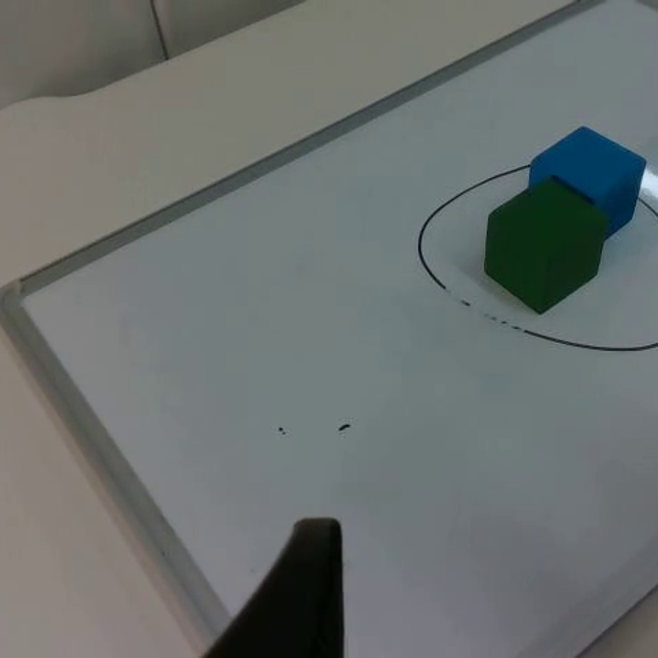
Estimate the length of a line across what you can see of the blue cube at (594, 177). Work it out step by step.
Actual span ≈ 6.5 cm
Opposite edges: (548, 148), (635, 203)
Apparent span = √((635 − 548)² + (203 − 148)²) = 103 px
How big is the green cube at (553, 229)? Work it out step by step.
Actual span ≈ 6.8 cm
Opposite edges: (507, 290), (579, 196)
Apparent span = √((579 − 507)² + (290 − 196)²) = 118 px
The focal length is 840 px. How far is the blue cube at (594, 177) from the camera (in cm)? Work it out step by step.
Depth = focal length × actual span / apparent span = 840 × 6.5 / 103 = 53.0 cm
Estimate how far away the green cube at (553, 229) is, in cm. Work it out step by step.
Depth = focal length × actual span / apparent span = 840 × 6.8 / 118 = 48.4 cm
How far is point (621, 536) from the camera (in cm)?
41.0
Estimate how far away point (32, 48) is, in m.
0.685
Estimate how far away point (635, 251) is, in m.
0.533
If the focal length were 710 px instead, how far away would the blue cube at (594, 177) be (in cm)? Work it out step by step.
Depth = focal length × actual span / apparent span = 710 × 6.5 / 103 = 44.8 cm
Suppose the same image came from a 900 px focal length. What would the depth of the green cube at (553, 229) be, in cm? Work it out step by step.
Depth = focal length × actual span / apparent span = 900 × 6.8 / 118 = 51.9 cm
